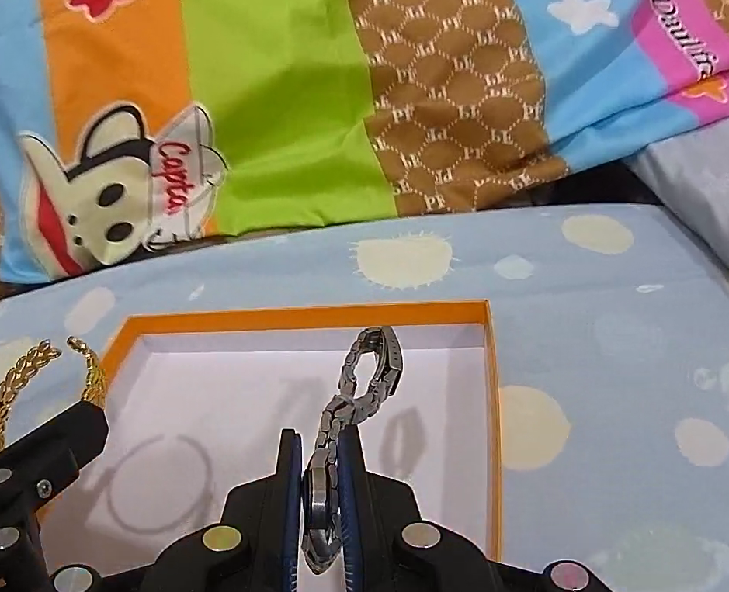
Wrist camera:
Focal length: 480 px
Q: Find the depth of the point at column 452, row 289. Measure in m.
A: Approximately 0.284 m.
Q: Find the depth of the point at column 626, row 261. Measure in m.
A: Approximately 0.280 m.
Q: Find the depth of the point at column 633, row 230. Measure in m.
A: Approximately 0.303 m.
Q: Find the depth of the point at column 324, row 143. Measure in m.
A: Approximately 0.375 m.
